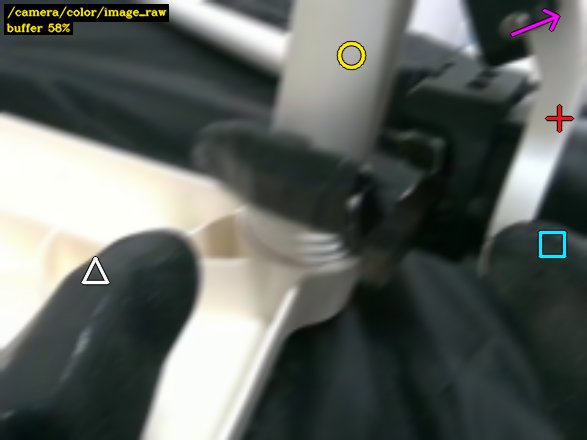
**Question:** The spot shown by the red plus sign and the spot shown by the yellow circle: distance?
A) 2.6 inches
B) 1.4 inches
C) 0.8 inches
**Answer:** A

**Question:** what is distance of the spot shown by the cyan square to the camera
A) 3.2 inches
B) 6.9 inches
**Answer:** A

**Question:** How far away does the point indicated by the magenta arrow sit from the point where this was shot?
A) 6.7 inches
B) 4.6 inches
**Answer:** B

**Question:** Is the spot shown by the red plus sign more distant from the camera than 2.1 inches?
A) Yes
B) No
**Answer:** A

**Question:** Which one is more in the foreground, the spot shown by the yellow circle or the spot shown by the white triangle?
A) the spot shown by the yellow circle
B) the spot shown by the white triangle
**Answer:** B

